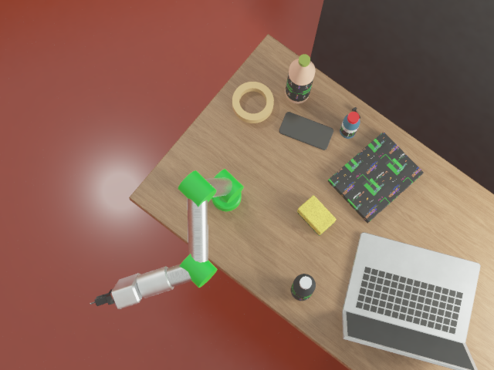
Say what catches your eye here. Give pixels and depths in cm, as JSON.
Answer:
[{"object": "phone", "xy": [306, 130], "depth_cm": 231.5}, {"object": "box", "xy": [375, 176], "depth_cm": 227.1}]

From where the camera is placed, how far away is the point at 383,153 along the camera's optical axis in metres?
2.29

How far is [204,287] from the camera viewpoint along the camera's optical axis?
10.320ft

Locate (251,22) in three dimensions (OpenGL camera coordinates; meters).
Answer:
(0.017, 0.667, -3.454)

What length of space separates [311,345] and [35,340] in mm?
1010

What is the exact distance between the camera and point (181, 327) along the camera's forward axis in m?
3.10

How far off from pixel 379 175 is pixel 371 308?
0.36 meters

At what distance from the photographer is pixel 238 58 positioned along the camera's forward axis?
3.41 m

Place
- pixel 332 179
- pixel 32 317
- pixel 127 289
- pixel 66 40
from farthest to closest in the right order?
1. pixel 66 40
2. pixel 32 317
3. pixel 332 179
4. pixel 127 289

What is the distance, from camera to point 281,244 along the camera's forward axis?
2.23 meters

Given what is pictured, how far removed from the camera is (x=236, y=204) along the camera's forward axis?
7.307 ft

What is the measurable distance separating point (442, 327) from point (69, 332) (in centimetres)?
148.4

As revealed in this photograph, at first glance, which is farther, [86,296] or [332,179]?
[86,296]

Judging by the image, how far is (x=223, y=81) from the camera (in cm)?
337.9

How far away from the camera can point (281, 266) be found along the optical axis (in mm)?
2217

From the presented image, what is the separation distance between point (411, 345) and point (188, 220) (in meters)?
0.62

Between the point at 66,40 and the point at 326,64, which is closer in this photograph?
the point at 326,64

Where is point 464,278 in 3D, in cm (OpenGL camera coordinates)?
(57.0, -24.6, -220.9)
